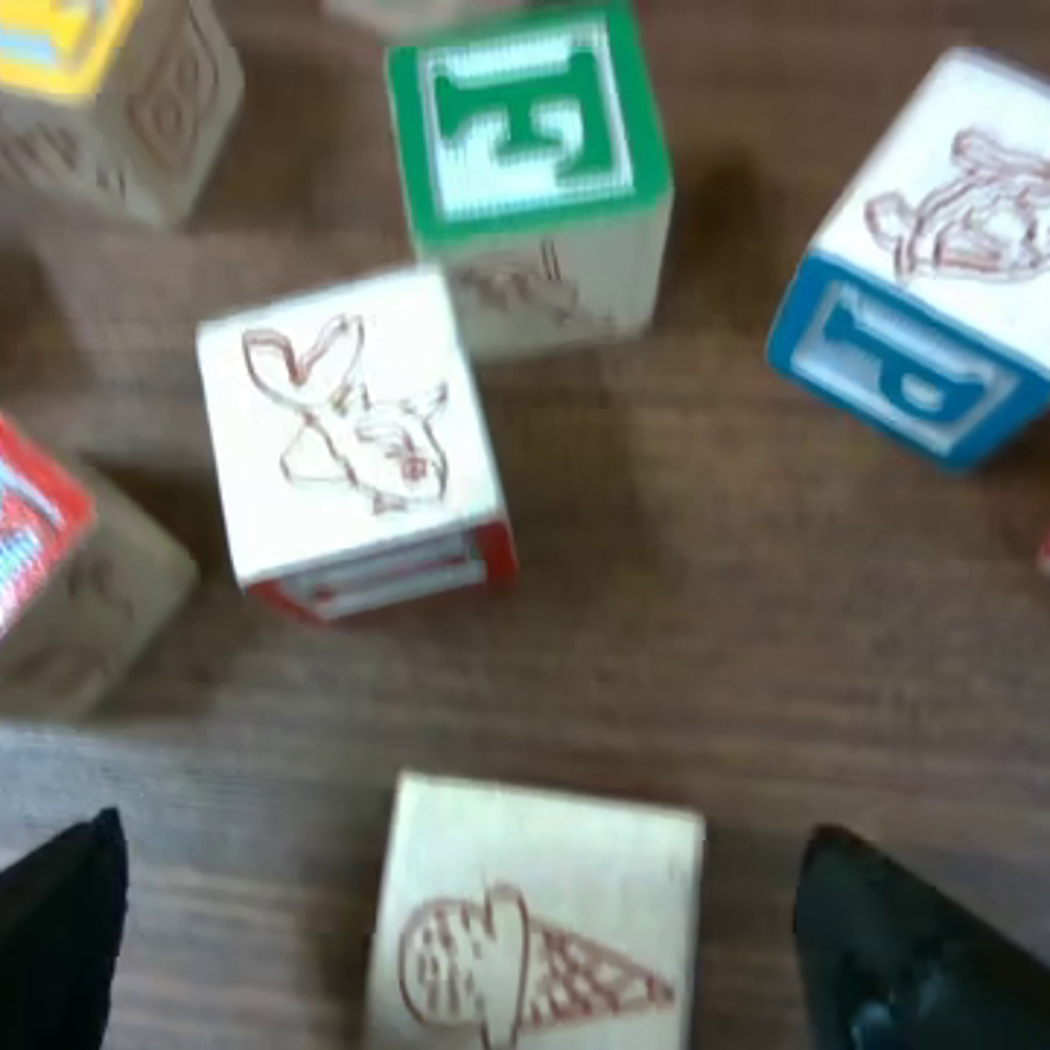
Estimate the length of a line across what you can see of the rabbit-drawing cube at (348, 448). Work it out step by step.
True span ≈ 3.0 cm
Edges: (218, 480), (482, 417)
Span in pixels = sqrt((482 - 218)^2 + (480 - 417)^2) = 271 px
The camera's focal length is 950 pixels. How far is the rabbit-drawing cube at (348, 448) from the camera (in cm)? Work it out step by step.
Distance from the camera = focal length * true span / span in pixels = 950 * 3.0 / 271 = 10.5 cm
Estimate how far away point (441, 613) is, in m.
0.127
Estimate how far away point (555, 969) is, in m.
0.086
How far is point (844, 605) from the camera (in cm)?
12.2
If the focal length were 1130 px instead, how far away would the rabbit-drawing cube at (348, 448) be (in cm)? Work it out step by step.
Distance from the camera = focal length * true span / span in pixels = 1130 * 3.0 / 271 = 12.5 cm
